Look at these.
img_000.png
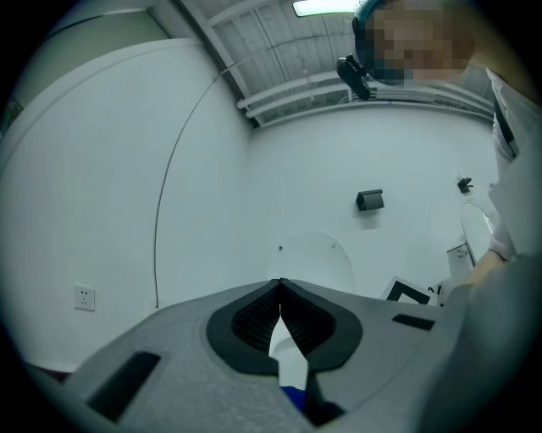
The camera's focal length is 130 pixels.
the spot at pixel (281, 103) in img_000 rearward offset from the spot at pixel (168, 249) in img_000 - 30.8 in
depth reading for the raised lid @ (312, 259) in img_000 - 21.7 in
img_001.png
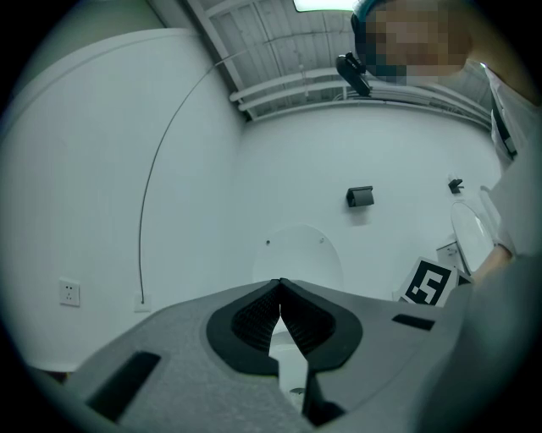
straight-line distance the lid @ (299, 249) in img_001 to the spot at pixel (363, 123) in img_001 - 63.3 in
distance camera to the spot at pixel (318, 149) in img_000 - 46.2 in
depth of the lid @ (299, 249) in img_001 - 22.0 in
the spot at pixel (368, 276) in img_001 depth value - 25.1 in
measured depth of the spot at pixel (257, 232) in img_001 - 38.7 in
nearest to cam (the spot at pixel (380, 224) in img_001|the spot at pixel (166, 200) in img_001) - The spot at pixel (166, 200) in img_001
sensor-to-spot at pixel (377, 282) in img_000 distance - 23.7 in
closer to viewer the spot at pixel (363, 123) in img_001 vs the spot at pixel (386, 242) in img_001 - The spot at pixel (386, 242) in img_001
